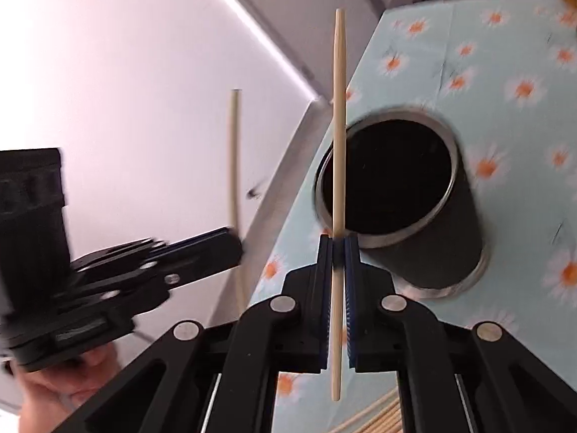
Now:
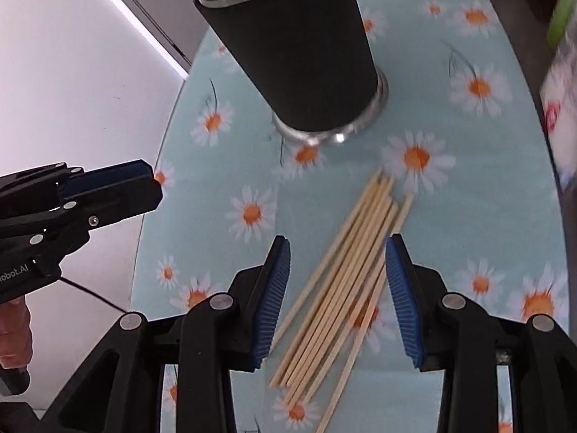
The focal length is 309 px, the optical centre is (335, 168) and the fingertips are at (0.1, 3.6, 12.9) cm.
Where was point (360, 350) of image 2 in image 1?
out of view
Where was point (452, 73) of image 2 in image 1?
[554, 249]
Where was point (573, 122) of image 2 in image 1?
out of view
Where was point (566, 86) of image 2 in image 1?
out of view
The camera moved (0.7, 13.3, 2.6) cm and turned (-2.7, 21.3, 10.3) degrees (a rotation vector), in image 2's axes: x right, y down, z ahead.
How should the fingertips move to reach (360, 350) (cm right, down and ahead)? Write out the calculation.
In image 1: out of view, so can't triangulate
Depth ≈ 20.3 cm
Right of the camera ≈ 1.9 cm
Down from the camera ≈ 13.7 cm
Offset = (right, down, depth) - fingertips = (1.9, 13.7, 20.3) - (0.1, 3.6, 12.9) = (1.8, 10.1, 7.4) cm
Between the fingers? no
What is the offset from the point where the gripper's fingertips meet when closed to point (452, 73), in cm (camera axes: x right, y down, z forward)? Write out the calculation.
In image 1: (554, 249)
Lens distortion: too large to triangulate
Depth ≈ 28.2 cm
Right of the camera ≈ 11.6 cm
Down from the camera ≈ -9.4 cm
Offset = (right, down, depth) - fingertips = (11.6, -9.4, 28.2) - (0.1, 3.6, 12.9) = (11.5, -13.0, 15.3) cm
Between the fingers? no
